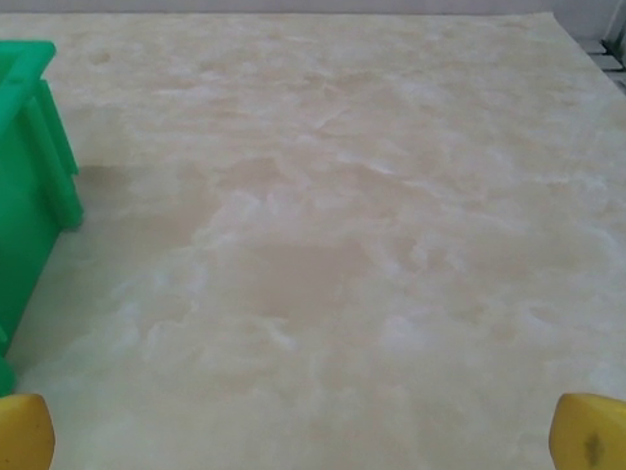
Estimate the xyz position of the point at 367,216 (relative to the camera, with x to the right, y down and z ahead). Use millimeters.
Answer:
(27, -9, 257)

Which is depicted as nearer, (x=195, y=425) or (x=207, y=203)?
(x=195, y=425)

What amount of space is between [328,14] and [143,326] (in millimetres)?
331

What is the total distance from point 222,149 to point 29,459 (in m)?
0.23

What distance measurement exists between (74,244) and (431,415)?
17.5cm

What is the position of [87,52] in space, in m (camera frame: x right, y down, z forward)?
(-0.169, -0.137, 0.373)

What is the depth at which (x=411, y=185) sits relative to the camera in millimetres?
276

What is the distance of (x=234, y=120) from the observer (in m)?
0.31

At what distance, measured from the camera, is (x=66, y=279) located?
0.727 feet

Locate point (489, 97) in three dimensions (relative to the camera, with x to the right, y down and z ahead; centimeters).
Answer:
(11.9, -9.3, 34.4)

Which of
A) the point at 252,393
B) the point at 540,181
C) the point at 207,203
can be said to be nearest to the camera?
the point at 252,393

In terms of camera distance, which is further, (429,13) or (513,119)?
(429,13)

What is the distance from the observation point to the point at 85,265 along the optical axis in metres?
0.23

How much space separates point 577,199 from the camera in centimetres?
27.1

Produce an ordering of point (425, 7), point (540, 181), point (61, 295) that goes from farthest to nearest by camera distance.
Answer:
point (425, 7) → point (540, 181) → point (61, 295)

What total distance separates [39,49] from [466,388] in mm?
219

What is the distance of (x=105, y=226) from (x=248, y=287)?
0.08 meters

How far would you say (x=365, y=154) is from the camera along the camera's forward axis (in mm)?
293

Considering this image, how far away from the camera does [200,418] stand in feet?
0.59

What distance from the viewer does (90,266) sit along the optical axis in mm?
227

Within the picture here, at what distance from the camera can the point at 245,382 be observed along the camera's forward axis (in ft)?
0.62

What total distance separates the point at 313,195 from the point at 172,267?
3.24 inches
